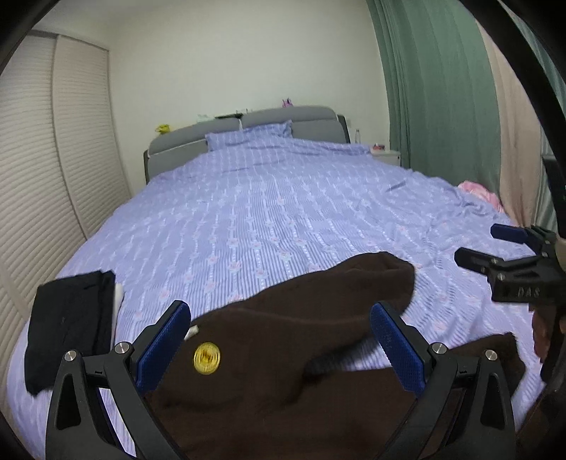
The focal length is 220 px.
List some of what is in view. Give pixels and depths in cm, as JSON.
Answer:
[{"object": "brown pants", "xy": [290, 339], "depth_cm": 24.9}, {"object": "bed", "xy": [268, 212], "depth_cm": 64.4}]

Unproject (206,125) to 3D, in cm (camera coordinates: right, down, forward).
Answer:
(-65.8, -100.5, 165.8)

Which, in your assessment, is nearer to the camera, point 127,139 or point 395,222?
point 395,222

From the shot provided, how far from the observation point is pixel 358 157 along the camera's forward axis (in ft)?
4.287

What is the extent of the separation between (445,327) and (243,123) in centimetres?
194.0

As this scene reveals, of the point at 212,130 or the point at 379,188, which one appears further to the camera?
the point at 212,130

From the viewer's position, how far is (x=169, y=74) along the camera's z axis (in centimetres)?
148.6

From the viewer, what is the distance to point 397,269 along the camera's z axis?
344 mm

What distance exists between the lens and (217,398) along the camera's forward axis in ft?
0.663

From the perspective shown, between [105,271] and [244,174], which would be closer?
[105,271]

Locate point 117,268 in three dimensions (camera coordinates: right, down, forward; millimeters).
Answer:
(-459, 79, 489)

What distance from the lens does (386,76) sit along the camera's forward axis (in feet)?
5.316

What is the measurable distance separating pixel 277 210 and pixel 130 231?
55.3 cm

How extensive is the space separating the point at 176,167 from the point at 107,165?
32.83 inches

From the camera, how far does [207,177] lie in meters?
1.184

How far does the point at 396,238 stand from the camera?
1.524ft

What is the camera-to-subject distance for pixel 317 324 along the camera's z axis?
0.262 m

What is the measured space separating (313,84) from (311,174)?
4.880ft
